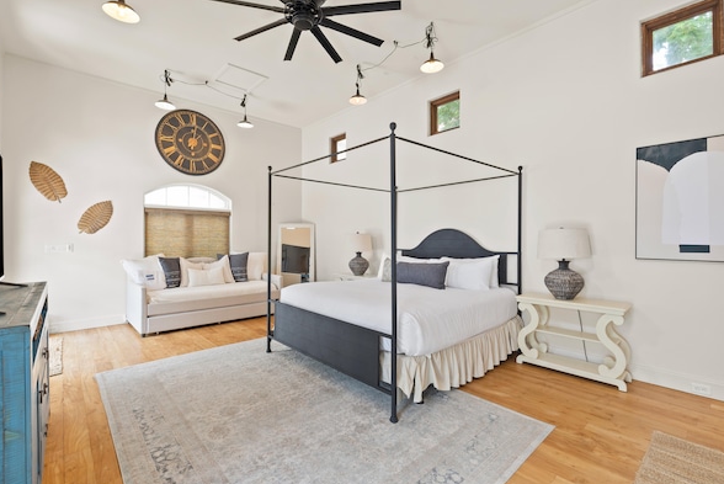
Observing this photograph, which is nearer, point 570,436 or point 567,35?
point 570,436

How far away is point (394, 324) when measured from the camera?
2.37 metres

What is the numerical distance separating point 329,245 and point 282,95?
102 inches

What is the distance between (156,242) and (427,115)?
14.3ft

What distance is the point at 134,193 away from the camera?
4948 millimetres

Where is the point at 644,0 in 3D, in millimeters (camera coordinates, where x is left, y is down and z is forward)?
(-2373, -2028, 2906)

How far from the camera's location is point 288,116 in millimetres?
6165

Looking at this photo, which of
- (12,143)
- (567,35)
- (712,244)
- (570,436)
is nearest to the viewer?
(570,436)

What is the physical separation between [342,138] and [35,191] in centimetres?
432

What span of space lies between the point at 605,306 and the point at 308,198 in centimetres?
515

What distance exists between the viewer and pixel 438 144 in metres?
4.46

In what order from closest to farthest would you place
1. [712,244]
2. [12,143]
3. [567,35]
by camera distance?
[712,244] → [567,35] → [12,143]

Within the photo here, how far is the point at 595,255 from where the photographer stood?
318 cm

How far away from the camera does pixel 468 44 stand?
390 centimetres

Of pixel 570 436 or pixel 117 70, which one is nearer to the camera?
pixel 570 436

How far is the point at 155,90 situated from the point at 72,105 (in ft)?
3.42

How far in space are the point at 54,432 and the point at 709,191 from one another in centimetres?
484

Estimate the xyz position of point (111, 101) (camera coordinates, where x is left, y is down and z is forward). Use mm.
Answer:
(3474, -1947, 4739)

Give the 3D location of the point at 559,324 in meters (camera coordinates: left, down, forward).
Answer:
(-1.92, 0.80, 3.36)

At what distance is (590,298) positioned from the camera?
318cm

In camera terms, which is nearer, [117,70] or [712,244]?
[712,244]

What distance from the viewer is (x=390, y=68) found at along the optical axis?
174 inches

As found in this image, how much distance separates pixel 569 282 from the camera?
3019 millimetres
